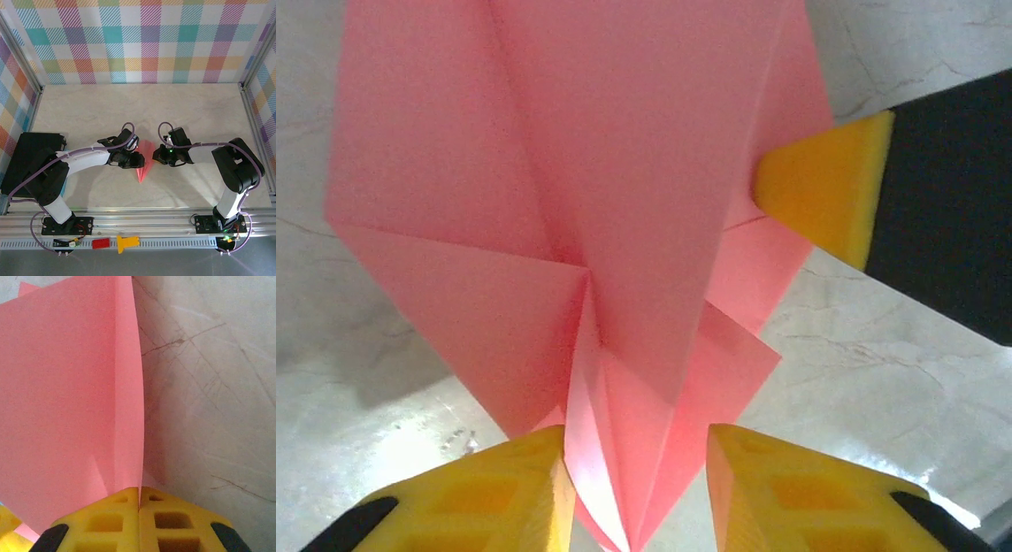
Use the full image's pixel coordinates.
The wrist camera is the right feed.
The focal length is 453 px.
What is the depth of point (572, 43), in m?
0.091
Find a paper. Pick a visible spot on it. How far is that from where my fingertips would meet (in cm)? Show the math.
Where the fingertips would meet: pixel (641, 448), depth ≈ 9.3 cm
Paper: pixel (622, 173), depth ≈ 9.6 cm
Ahead = object depth - fingertip depth = 9.6 - 9.3 = 0.3 cm
Right of the fingertips ≈ -0.4 cm
Down from the fingertips ≈ -5.7 cm
Distance = √(ahead² + right² + down²) = √(0.3² + (-0.4)² + (-5.7)²) = 5.7 cm
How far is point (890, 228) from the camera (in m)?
0.094
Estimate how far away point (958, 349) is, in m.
0.211
